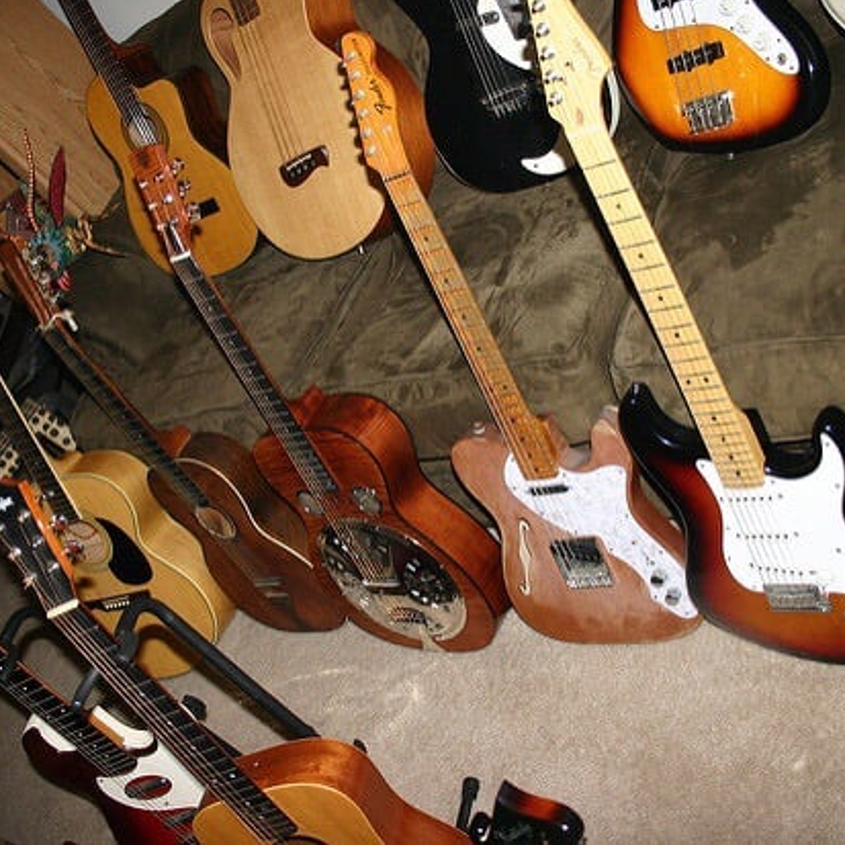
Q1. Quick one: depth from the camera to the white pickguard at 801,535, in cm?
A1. 134 cm

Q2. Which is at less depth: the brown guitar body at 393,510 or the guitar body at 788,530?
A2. the guitar body

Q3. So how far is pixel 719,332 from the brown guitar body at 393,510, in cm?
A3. 53 cm

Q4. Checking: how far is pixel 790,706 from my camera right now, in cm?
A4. 146 cm

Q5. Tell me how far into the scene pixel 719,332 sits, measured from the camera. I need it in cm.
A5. 145 cm

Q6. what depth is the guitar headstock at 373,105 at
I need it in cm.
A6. 136 cm

